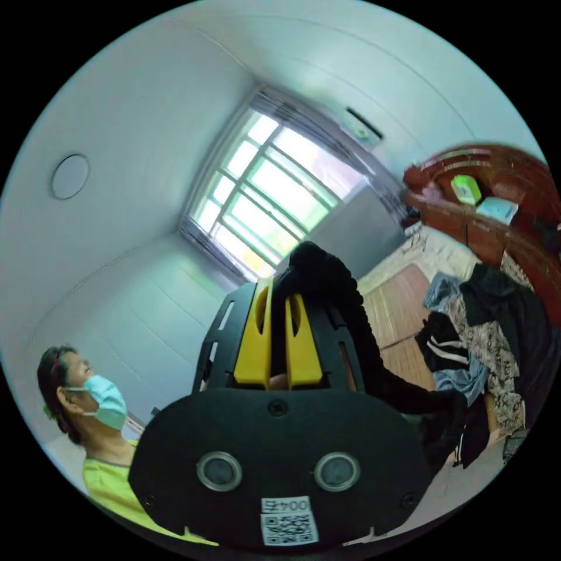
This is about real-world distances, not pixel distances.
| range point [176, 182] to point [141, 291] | 1.5 m |
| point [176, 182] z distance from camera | 1.7 m |
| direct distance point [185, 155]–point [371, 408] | 2.5 m |
